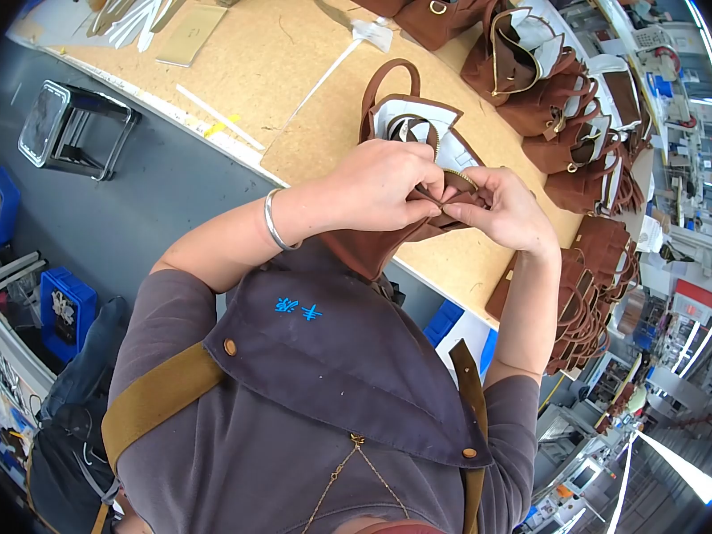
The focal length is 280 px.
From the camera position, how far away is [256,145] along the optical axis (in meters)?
0.43

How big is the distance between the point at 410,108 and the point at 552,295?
0.29 m

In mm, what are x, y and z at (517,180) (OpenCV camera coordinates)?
(148, -79, 211)

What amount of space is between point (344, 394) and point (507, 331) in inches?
8.73

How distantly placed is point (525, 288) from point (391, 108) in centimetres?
27.2

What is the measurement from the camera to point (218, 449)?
0.382 feet

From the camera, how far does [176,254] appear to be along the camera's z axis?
22.8 cm

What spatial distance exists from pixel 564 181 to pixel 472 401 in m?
0.67

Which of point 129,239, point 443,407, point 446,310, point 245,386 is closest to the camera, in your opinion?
point 245,386

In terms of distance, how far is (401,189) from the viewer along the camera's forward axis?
0.21 m

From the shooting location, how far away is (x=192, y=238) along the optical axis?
23.1 cm

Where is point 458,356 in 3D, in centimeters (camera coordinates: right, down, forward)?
(13.3, 11.7, 33.0)

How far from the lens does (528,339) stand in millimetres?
260

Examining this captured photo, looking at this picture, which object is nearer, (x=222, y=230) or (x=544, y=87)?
(x=222, y=230)

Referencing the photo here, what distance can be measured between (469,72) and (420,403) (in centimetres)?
64.1

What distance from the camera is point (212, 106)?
386 mm

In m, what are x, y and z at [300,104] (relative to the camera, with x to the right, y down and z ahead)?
(-0.104, -0.299, 0.436)

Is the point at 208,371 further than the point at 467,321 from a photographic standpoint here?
No

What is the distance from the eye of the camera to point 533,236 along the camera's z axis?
0.21 m

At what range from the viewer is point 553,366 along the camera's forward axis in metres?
0.64

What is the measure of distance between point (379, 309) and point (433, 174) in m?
0.14

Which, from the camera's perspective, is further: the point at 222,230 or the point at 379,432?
the point at 222,230

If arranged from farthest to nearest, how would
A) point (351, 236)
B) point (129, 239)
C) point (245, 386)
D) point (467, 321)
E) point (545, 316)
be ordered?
point (467, 321)
point (129, 239)
point (351, 236)
point (545, 316)
point (245, 386)
